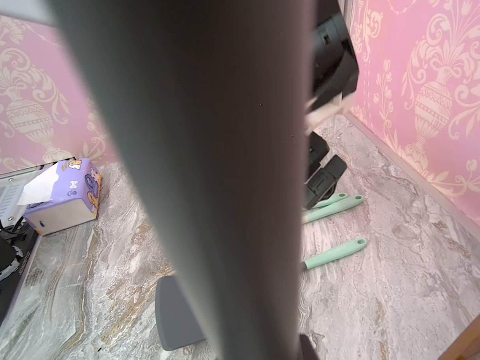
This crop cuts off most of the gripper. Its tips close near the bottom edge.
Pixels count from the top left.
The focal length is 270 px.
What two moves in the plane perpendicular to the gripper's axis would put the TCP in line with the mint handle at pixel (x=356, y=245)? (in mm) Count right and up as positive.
144, -164
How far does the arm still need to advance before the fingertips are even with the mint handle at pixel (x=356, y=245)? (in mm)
284
